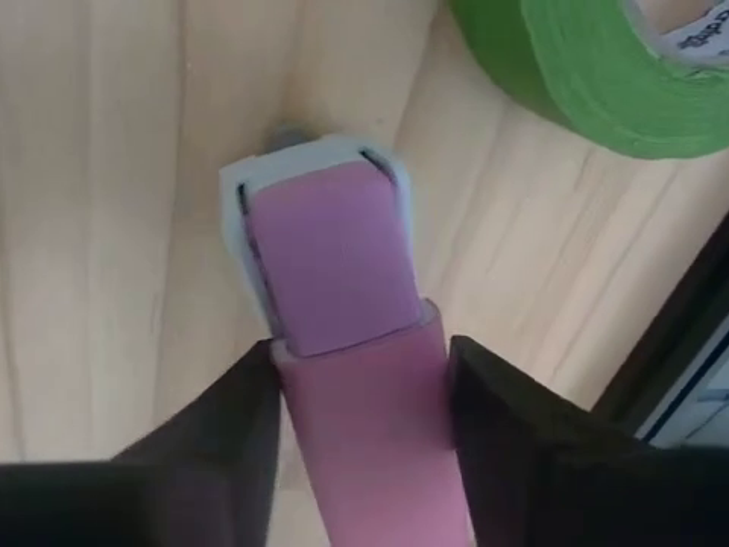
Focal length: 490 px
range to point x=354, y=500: 10.1 cm.
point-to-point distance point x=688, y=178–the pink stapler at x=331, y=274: 12.6 cm.
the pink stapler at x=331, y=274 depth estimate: 8.7 cm.
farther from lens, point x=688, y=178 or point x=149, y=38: Point x=688, y=178.
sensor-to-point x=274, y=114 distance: 10.5 cm.
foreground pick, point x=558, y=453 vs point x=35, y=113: Point x=558, y=453.
